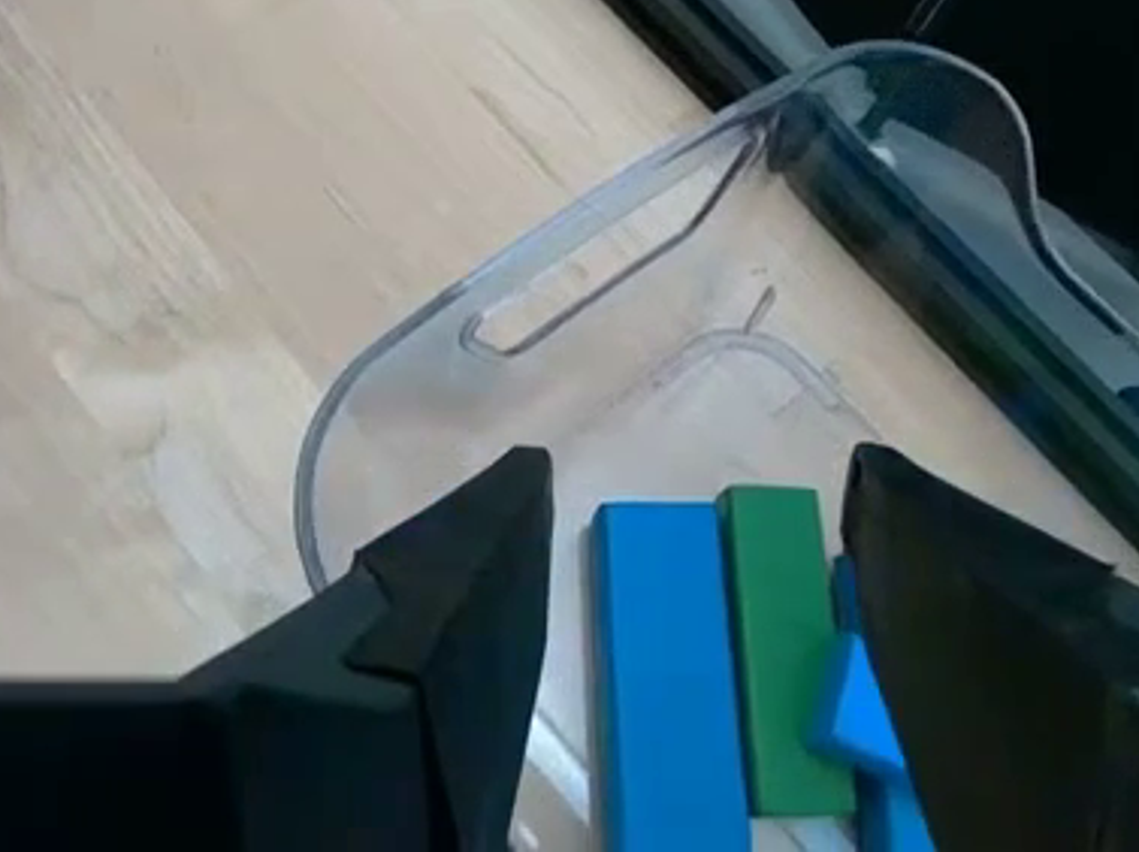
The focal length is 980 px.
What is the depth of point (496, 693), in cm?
7.5
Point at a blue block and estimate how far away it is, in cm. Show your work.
Position in the image: (669, 774)
Edge pixels: (600, 679), (733, 677)
Size in the image = √((733 − 600)² + (679 − 677)²) = 133 px
Real size ≈ 3.0 cm
Depth = focal length × real size ÷ size in the image = 980 × 3.0 ÷ 133 = 22.1 cm
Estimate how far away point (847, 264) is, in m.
0.308
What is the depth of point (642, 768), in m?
0.207
